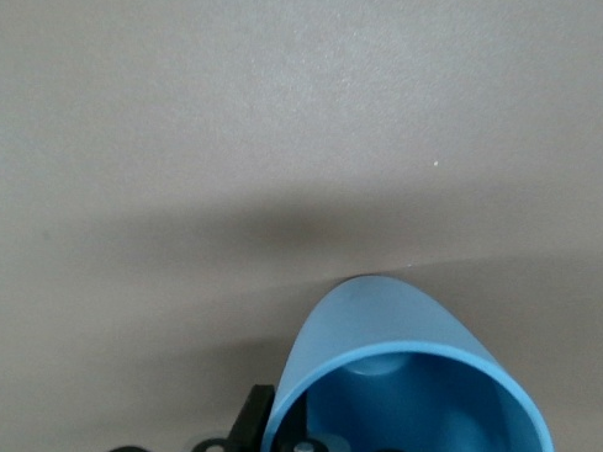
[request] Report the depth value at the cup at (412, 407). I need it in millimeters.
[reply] About 205 millimeters.
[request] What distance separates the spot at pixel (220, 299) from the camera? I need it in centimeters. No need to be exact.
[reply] Close to 22 centimeters.
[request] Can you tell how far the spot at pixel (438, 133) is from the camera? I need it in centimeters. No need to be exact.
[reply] It's roughly 20 centimeters from the lens.
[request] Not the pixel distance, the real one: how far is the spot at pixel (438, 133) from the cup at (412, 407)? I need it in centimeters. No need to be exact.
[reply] Roughly 12 centimeters in a straight line.
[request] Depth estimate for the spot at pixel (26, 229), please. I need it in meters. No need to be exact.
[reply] Roughly 0.22 meters.
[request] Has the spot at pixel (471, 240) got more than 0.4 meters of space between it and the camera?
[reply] Nope
